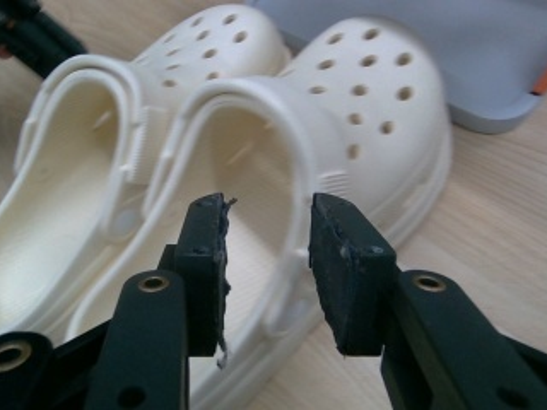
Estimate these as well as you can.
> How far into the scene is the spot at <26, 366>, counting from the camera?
0.053 m
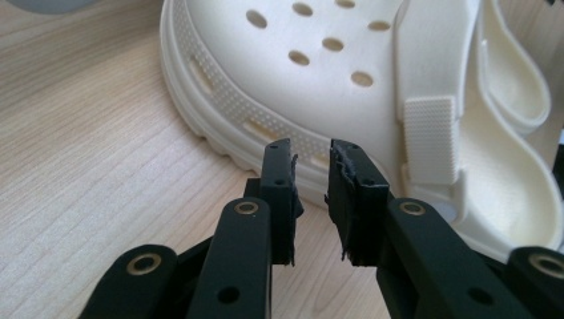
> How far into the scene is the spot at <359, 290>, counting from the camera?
0.164 m
